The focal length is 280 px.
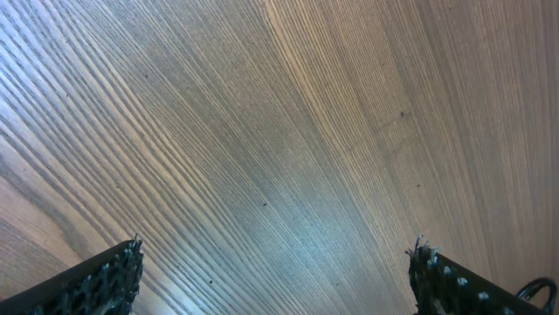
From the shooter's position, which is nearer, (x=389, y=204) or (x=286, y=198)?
(x=286, y=198)

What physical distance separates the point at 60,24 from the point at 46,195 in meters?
0.14

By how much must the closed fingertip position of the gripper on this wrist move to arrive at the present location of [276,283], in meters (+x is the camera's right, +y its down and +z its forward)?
(-0.004, 0.117, 0.247)

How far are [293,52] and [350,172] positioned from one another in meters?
0.14

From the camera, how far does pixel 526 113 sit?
0.36 meters

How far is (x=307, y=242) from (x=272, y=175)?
0.10m

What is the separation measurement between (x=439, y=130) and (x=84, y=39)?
0.36 meters

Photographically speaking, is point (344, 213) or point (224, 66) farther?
point (344, 213)

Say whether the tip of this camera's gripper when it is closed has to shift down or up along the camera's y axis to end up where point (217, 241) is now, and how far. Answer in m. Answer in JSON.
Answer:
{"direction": "down", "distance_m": 0.054}

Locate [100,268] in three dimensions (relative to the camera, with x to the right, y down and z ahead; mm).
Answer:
(-47, 29, 74)

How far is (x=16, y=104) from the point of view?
20.9 cm

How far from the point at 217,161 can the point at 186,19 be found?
4.81 inches

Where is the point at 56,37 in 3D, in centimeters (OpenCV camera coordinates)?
(-16.1, -8.7, 20.2)

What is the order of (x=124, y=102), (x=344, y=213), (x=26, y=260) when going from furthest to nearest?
(x=344, y=213)
(x=26, y=260)
(x=124, y=102)

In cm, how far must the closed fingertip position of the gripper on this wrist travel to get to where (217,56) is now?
19.2

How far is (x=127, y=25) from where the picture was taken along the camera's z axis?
0.694ft

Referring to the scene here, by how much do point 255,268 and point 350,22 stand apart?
0.904ft

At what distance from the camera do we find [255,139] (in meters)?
0.27

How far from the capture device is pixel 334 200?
324mm

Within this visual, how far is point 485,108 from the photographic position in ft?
1.12

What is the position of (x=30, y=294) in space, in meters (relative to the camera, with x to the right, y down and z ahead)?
(-0.053, 0.029, 0.059)

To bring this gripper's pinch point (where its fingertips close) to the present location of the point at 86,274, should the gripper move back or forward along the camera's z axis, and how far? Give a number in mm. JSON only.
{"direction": "back", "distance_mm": 26}

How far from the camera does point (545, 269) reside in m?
0.52

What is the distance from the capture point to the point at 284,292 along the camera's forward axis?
1.151ft

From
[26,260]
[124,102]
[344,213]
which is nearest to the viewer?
[124,102]

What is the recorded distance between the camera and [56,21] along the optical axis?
0.652ft

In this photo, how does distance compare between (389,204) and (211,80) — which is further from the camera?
(389,204)
